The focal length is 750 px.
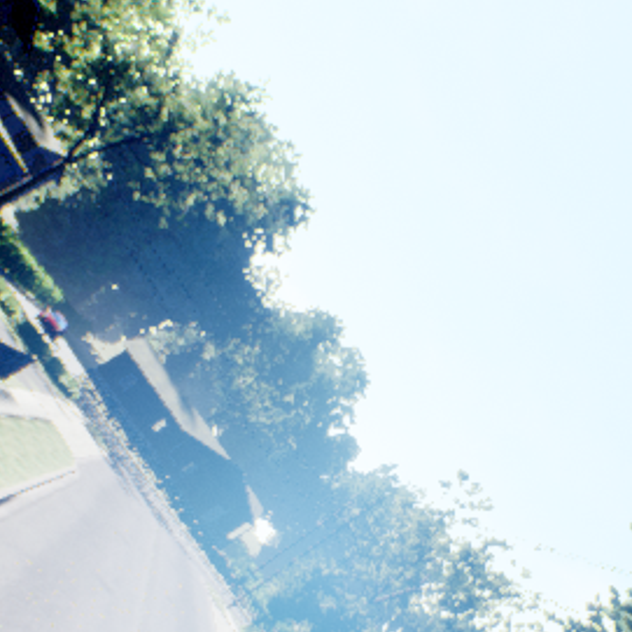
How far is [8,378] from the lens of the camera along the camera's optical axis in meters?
25.1

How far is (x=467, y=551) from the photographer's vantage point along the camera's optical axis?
180 ft

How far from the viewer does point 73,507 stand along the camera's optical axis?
21.3 metres

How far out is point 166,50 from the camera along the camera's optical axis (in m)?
55.0

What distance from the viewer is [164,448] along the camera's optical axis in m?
72.4

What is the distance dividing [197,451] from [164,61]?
33952mm

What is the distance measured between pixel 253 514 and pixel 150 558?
4031 cm

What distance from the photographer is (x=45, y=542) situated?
15751 mm

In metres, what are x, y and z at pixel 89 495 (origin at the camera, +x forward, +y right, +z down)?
(25.45, -7.75, 6.31)

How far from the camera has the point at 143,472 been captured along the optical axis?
54116 mm

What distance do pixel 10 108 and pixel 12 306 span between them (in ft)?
143

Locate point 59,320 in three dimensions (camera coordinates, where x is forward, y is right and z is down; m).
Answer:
(60.72, -19.72, 1.08)

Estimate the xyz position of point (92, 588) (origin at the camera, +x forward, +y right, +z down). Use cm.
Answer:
(1651, -514, 630)

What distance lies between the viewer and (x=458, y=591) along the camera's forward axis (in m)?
61.2

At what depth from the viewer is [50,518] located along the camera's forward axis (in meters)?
17.7
